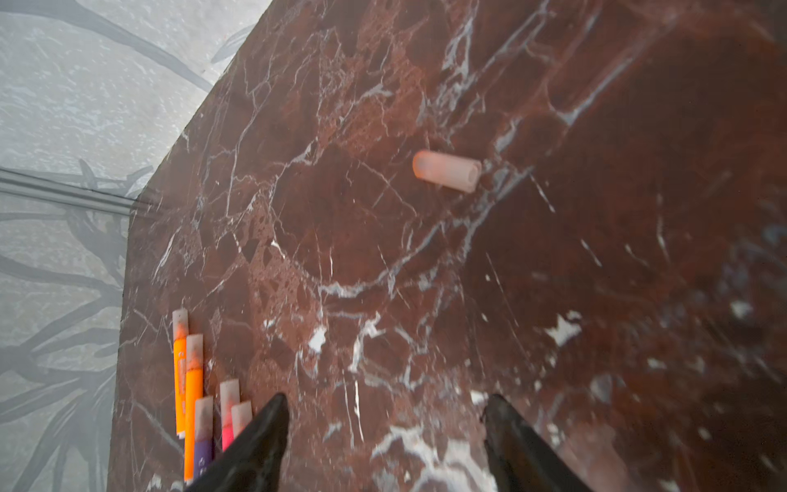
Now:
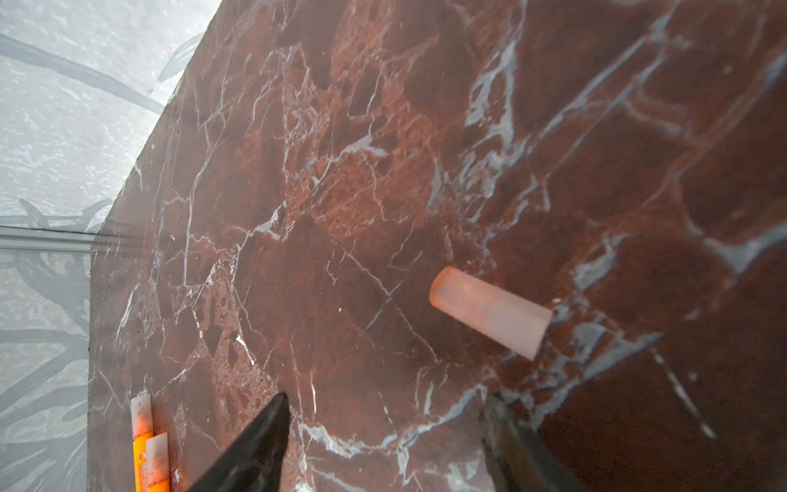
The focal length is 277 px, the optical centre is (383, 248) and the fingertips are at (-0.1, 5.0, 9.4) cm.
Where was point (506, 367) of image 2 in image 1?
[456, 206]
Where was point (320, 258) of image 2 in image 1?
[341, 170]
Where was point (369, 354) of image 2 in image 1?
[372, 224]
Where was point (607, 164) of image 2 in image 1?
[515, 81]
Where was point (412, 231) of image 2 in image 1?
[405, 139]
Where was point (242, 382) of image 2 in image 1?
[274, 273]
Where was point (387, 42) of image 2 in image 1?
[396, 22]
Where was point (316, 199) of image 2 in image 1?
[341, 131]
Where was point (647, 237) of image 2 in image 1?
[531, 116]
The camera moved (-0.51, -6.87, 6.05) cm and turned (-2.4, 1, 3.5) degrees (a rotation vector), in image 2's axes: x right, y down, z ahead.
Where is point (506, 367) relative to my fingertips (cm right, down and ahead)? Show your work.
Same point in image 1: (456, 206)
Lens distortion: small
With the camera's turn undone = (456, 206) rotated by (2.4, -1, -3.5) degrees = (448, 190)
Shift in y = 190 − 367 = -177 px
Pixels from centre = 190 − 248 = -58 px
Depth = (focal length × move down − pixels from centre × move ahead) / shift = (277 × (-6.87) − (-58) × 6.05) / (-177) = (-1902.99 − (-350.9)) / (-177) = -1552.09 / (-177) = 8.8 cm
Right of the camera ≈ 3.9 cm
Down from the camera ≈ 3.5 cm
Offset = (right, down, depth) − fingertips = (3.9, 3.5, 8.8) − (-0.1, 5.0, 9.4) = (4.0, -1.5, -0.6) cm
Would closing now pinch that exact spot? maybe
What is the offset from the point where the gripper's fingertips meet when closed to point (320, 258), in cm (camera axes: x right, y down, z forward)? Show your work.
Same point in image 1: (341, 170)
Lens distortion: small, but non-square pixels can throw off triangulation
Depth ≈ 15.2 cm
Right of the camera = (x − centre x) × depth / focal length = (320 − 383) × 15.2 / 277 = -3.5 cm
Down from the camera = (y − centre y) × depth / focal length = (258 − 248) × 15.2 / 277 = 0.5 cm
Offset = (right, down, depth) − fingertips = (-3.5, 0.5, 15.2) − (-0.1, 5.0, 9.4) = (-3.4, -4.5, 5.8) cm
Would closing now pinch that exact spot? no
